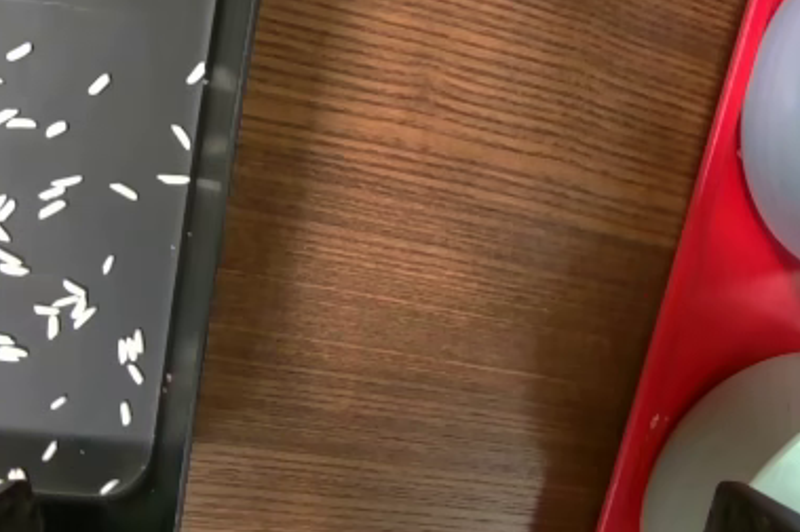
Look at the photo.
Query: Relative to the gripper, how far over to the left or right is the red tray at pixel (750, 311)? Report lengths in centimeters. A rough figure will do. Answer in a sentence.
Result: Centering the tool tip on the red tray at pixel (750, 311) calls for a sideways translation of 11cm to the right.
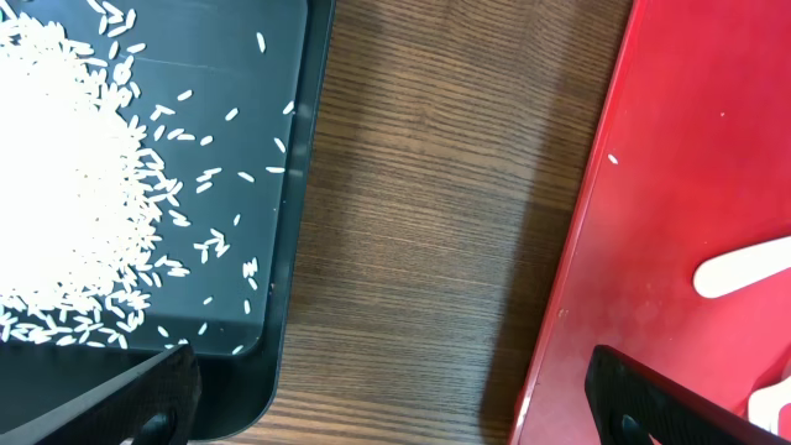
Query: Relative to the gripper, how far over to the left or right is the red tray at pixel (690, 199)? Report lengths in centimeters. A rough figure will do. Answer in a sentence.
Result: Centering the tool tip on the red tray at pixel (690, 199) calls for a sideways translation of 15cm to the right.
